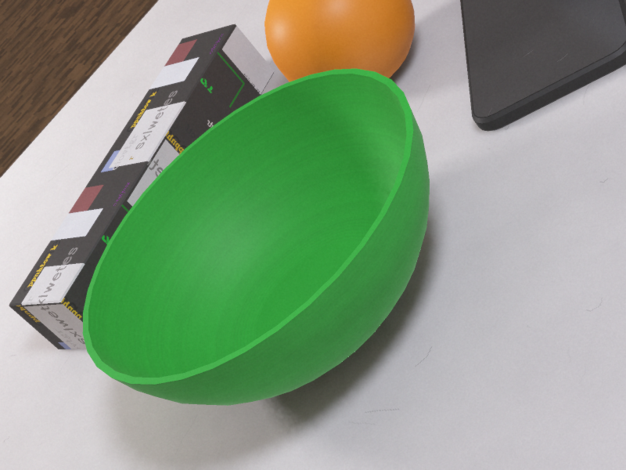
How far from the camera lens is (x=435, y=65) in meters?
0.625

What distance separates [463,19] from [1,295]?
316 millimetres

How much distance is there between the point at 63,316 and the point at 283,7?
0.183 meters

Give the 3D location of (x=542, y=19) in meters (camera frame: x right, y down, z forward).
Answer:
(0.104, -0.098, 0.579)

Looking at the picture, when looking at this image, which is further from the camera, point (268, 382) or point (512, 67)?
point (512, 67)

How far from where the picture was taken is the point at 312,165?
57.8cm

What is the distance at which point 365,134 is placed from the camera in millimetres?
554

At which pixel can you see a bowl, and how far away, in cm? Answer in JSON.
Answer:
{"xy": [265, 245], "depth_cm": 58.4}

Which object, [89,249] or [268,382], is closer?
[268,382]

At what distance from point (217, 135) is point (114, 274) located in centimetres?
7.9

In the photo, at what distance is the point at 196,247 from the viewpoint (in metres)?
0.584

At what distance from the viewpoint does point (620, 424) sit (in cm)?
40.8

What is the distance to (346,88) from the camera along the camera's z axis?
0.548 m

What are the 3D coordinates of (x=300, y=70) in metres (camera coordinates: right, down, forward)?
(-0.006, -0.079, 0.615)

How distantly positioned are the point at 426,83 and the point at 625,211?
0.558ft

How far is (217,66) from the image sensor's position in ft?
2.274

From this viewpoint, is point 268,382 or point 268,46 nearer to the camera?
point 268,382

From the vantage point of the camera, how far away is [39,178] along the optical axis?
82.7 centimetres
